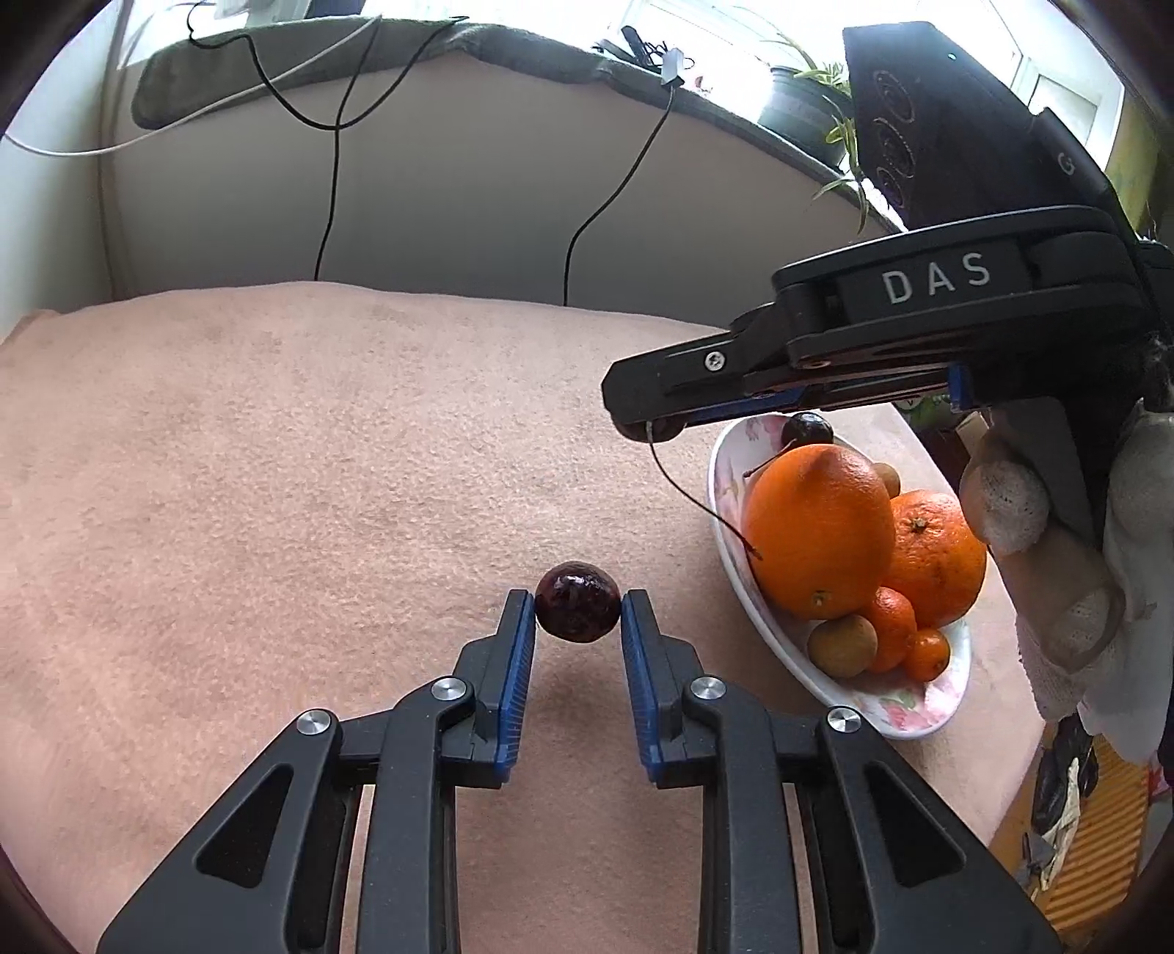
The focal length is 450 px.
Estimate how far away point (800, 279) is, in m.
0.068
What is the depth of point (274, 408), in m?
0.162
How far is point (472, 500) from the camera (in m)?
0.169
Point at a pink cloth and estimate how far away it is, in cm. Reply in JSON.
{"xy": [257, 478], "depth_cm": 14.0}
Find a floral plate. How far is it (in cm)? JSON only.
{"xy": [910, 716], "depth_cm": 12.7}
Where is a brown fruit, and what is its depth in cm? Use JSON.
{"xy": [842, 646], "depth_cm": 13.8}
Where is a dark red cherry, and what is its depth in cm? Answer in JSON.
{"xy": [577, 602], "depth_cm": 11.8}
